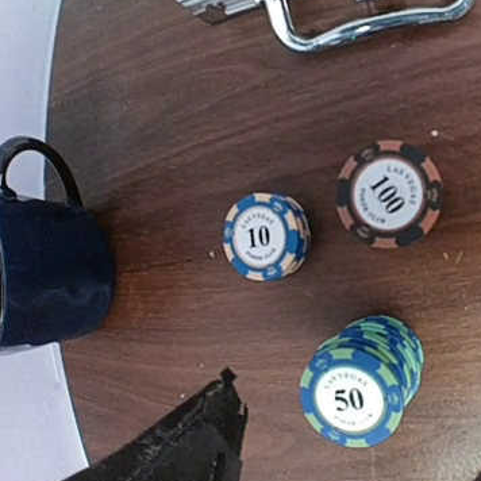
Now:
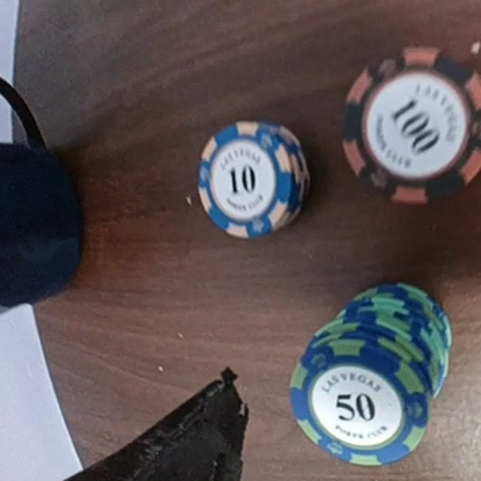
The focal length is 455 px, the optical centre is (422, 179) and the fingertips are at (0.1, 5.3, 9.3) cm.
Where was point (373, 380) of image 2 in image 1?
[362, 377]
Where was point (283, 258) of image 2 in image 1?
[290, 298]
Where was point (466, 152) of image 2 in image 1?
[423, 211]
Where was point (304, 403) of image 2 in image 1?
[310, 399]
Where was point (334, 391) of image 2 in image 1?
[333, 387]
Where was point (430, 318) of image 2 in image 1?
[404, 337]
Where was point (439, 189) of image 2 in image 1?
[405, 238]
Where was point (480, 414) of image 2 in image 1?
[449, 419]
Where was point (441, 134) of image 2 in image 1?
[405, 199]
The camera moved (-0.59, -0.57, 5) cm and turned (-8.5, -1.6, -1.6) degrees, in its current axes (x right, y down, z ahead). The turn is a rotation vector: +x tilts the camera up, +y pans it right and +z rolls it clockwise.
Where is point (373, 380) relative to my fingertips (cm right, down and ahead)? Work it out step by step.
Same point in image 1: (362, 377)
Lens distortion: significant, but it mostly cancels in the depth
With the camera's turn undone = (362, 377) rotated by (8.5, 1.6, 1.6) degrees = (373, 299)
Parallax in y = 299 - 380 = -81 px
Pixels from centre = 299 - 179 = 120 px
Depth = (focal length · move down - pixels from centre · move ahead) / parallax = (455 · (-0.57) - 120 · 5) / (-81) = (-259.35 - 600) / (-81) = -859.35 / (-81) = 10.6 cm
Right of the camera ≈ -1.2 cm
Down from the camera ≈ 5.0 cm
Offset = (right, down, depth) - fingertips = (-1.2, 5.0, 10.6) - (0.1, 5.3, 9.3) = (-1.3, -0.3, 1.3) cm
Between the fingers? maybe
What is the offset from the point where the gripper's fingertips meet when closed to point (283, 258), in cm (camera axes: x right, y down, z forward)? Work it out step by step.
Same point in image 1: (290, 298)
Lens distortion: too large to triangulate
Depth by eye ≈ 16.7 cm
Right of the camera ≈ -5.3 cm
Down from the camera ≈ 3.0 cm
Offset = (right, down, depth) - fingertips = (-5.3, 3.0, 16.7) - (0.1, 5.3, 9.3) = (-5.4, -2.3, 7.4) cm
Between the fingers? no
